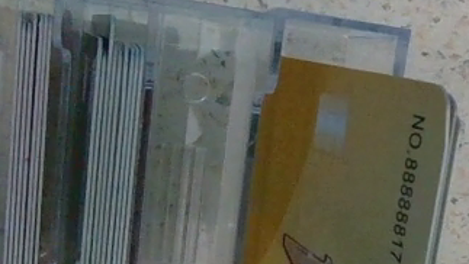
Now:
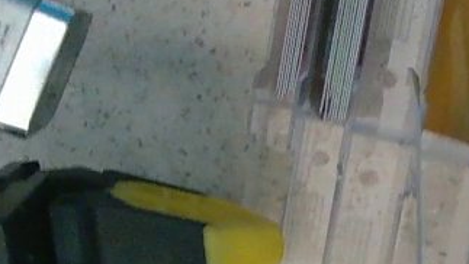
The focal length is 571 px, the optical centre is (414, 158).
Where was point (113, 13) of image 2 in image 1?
out of view
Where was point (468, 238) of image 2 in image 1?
out of view
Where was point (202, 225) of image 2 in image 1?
moved
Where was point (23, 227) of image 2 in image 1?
out of view
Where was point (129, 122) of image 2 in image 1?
out of view
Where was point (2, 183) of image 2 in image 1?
moved
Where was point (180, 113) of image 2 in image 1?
out of view
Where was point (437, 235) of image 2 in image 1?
out of view
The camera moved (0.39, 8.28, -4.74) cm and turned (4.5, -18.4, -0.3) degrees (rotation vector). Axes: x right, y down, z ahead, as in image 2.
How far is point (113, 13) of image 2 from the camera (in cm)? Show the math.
In image 1: out of view, so can't triangulate
Depth by eye ≈ 26.3 cm
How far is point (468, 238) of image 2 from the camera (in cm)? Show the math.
In image 1: out of view, so can't triangulate
Depth by eye ≈ 25.6 cm
